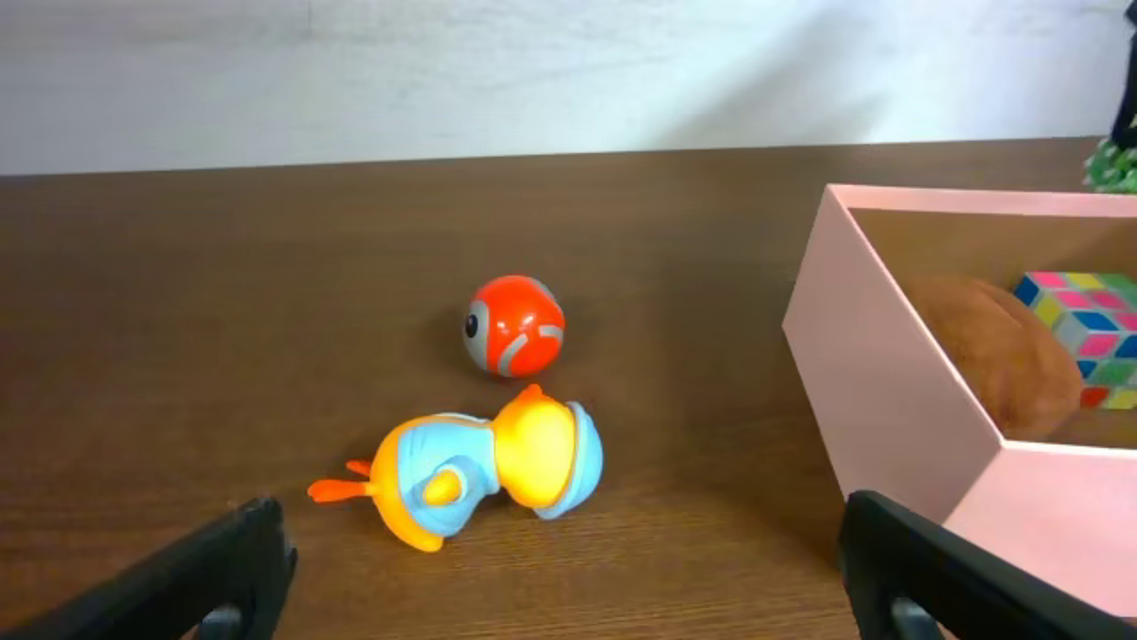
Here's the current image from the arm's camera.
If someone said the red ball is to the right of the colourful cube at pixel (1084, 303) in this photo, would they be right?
no

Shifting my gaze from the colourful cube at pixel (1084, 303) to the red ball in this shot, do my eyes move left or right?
left

